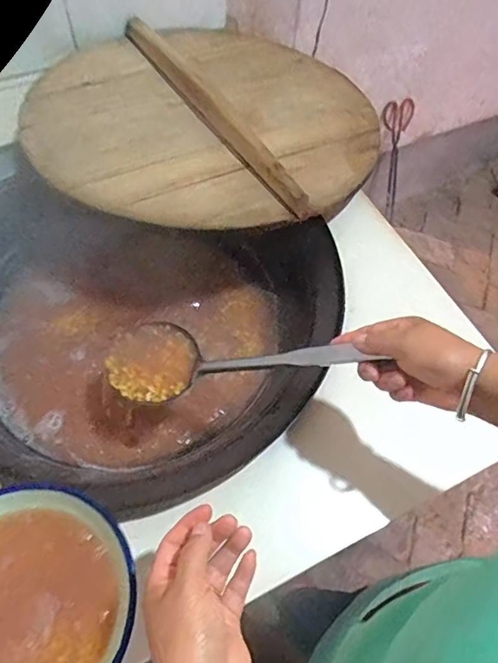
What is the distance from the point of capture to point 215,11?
100.8 cm

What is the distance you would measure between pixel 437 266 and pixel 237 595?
1599 mm

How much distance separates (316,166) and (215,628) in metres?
0.618

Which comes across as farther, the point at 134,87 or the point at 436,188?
the point at 436,188

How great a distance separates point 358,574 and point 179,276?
84.1cm

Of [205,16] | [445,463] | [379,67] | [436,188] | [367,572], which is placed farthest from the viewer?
[436,188]

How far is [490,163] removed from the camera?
1.870 metres

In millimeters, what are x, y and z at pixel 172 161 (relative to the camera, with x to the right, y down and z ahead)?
(-109, -244, 707)

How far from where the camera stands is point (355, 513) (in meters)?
0.527

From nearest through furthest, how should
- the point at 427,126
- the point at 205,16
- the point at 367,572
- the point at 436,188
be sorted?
the point at 205,16 → the point at 367,572 → the point at 427,126 → the point at 436,188

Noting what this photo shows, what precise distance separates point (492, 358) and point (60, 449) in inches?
20.88

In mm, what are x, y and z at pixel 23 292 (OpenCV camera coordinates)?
(-357, -61, 777)

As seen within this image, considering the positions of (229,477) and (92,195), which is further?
(92,195)

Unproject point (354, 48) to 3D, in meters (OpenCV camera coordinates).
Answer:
(0.264, -0.706, 1.228)

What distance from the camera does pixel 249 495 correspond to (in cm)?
54.3

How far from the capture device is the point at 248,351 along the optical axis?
2.433 feet

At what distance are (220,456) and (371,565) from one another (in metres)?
0.824

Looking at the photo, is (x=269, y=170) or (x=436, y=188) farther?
(x=436, y=188)

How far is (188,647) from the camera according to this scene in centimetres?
30.1

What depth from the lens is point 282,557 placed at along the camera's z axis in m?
0.513

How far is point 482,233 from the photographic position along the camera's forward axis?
1.797m

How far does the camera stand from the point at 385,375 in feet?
1.429

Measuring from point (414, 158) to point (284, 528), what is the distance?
153.0cm
